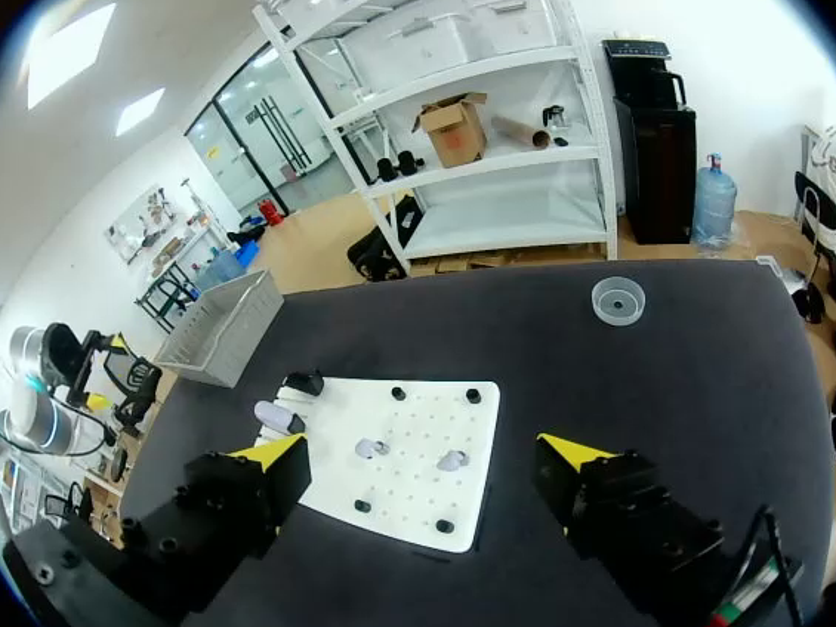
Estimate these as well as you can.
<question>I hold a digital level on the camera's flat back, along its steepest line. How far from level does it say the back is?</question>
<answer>about 51°</answer>
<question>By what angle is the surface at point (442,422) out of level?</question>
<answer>about 0°</answer>
